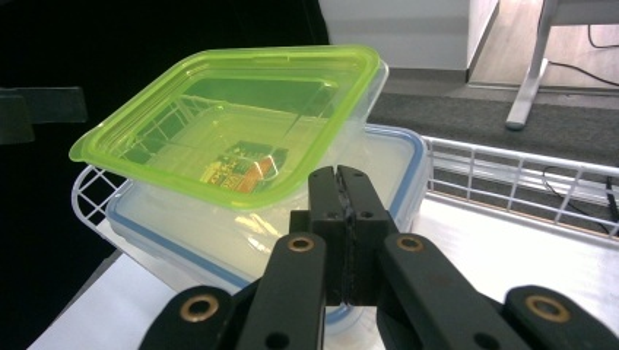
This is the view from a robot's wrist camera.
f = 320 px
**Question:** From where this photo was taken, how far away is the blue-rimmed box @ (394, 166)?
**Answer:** 0.178 m

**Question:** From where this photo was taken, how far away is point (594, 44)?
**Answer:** 1.577 m

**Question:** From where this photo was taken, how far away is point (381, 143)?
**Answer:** 0.192 m

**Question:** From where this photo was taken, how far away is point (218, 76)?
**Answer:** 0.231 m

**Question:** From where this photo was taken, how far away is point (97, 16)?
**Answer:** 0.957 m

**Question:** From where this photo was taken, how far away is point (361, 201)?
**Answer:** 0.088 m

